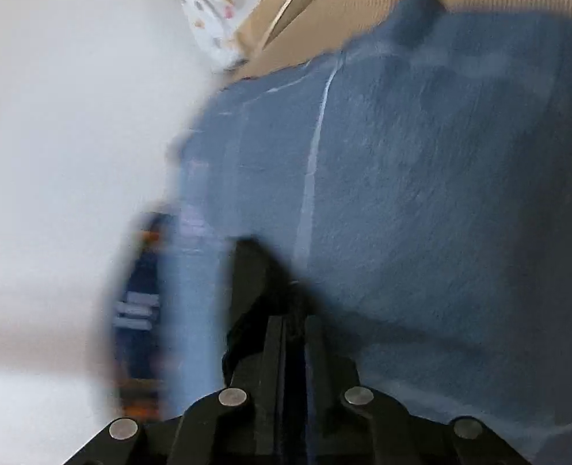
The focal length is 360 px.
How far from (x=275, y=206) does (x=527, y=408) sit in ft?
0.492

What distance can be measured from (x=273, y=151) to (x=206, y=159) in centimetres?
17.7

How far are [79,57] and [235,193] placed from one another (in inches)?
25.85

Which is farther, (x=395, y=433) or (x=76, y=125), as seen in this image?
(x=76, y=125)

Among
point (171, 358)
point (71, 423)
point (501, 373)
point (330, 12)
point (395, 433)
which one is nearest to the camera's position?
point (395, 433)

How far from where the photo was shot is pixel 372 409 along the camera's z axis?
73 mm

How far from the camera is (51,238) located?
0.654 metres

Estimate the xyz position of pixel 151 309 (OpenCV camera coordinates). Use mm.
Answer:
(-258, 145, 631)

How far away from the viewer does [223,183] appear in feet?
0.943

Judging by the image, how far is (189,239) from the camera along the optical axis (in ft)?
1.432

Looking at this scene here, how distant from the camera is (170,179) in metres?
0.742

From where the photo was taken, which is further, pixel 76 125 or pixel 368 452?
pixel 76 125

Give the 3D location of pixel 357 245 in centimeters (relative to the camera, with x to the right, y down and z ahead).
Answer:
(2.6, 0.5, 12.7)

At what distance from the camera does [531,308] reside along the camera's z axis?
88mm

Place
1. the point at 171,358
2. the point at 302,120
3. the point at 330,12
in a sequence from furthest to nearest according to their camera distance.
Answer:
the point at 171,358 → the point at 330,12 → the point at 302,120

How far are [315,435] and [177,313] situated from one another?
0.506 m

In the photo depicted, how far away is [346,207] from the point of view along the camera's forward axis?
0.132m

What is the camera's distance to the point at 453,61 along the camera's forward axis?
0.112 m

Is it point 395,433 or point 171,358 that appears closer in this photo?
point 395,433

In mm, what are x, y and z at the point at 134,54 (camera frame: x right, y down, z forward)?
(-337, -394, 663)

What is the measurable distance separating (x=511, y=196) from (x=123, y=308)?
716mm

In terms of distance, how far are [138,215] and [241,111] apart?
0.543 m

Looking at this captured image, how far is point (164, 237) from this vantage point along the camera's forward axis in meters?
0.695
